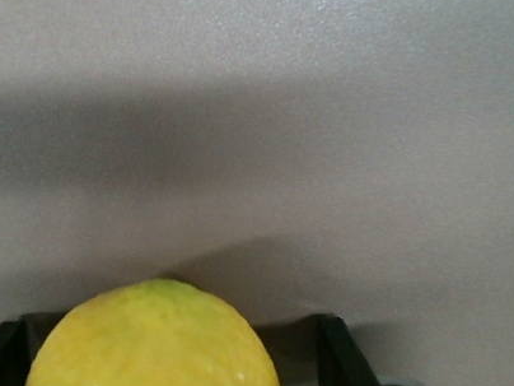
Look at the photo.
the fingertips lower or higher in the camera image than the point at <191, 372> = higher
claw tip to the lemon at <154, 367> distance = 6 cm
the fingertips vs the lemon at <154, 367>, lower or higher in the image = higher
